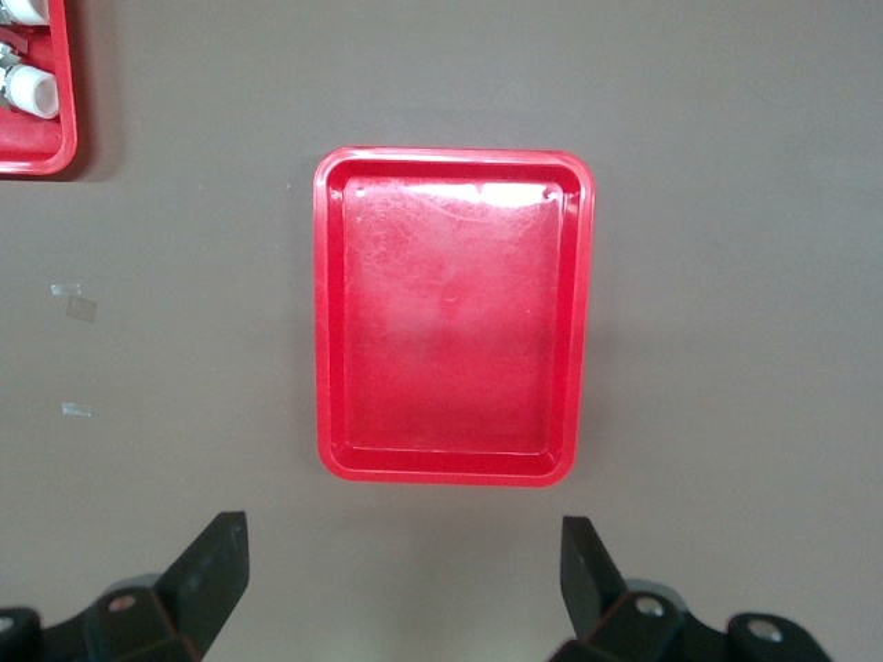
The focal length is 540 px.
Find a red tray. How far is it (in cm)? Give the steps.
Pixel: (451, 251)
Endpoints: (447, 482), (455, 151)
Span in the image = √((455 - 447)² + (482 - 151)²) = 331 px
Physical span ≈ 32.7 cm
Depth = focal length · physical span / span in the image = 540 · 32.7 / 331 = 53.3 cm
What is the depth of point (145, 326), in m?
0.561
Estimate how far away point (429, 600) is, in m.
0.609
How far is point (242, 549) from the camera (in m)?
0.146
